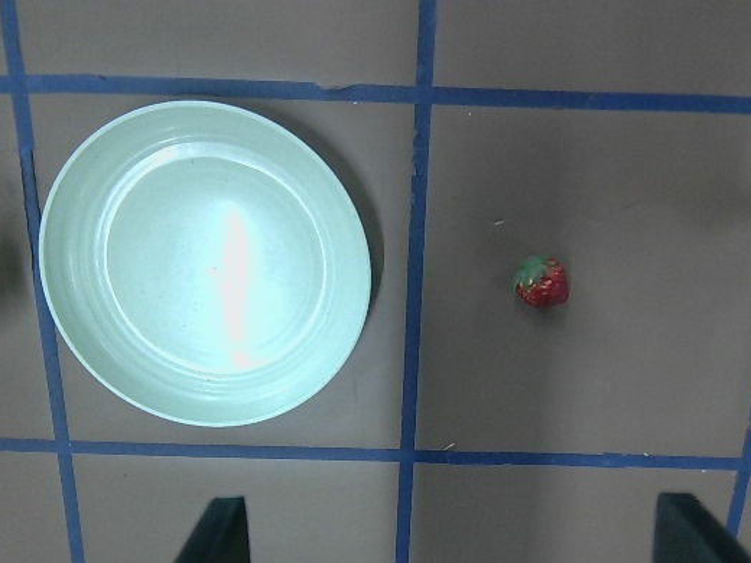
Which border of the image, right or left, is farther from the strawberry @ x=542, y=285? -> left
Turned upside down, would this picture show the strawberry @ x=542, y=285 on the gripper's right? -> no
